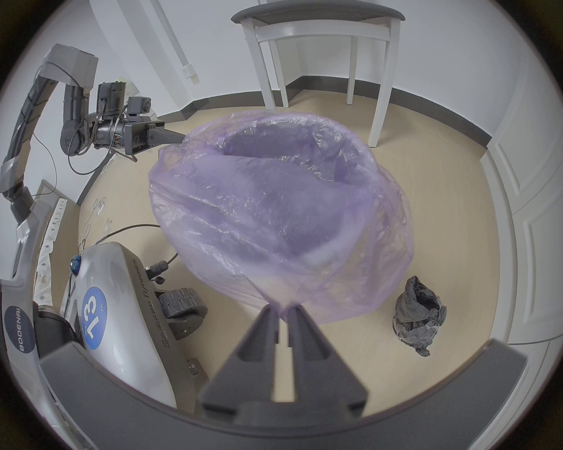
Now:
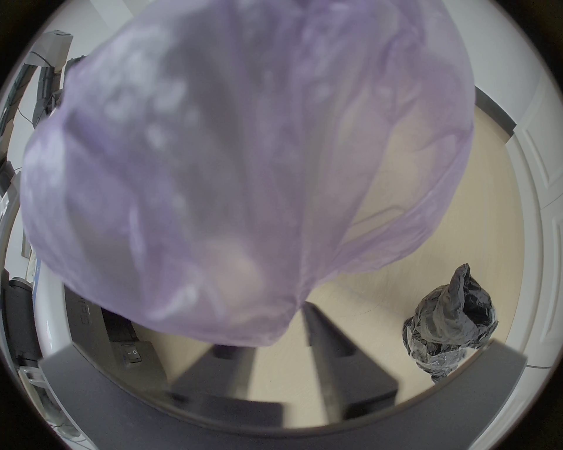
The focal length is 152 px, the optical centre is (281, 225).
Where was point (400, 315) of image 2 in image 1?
[391, 314]
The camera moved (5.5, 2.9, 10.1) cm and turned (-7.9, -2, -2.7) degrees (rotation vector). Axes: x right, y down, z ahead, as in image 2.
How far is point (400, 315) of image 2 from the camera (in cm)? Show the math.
Same point in image 1: (391, 314)
Lens distortion: too large to triangulate
Depth by eye ≈ 19.2 cm
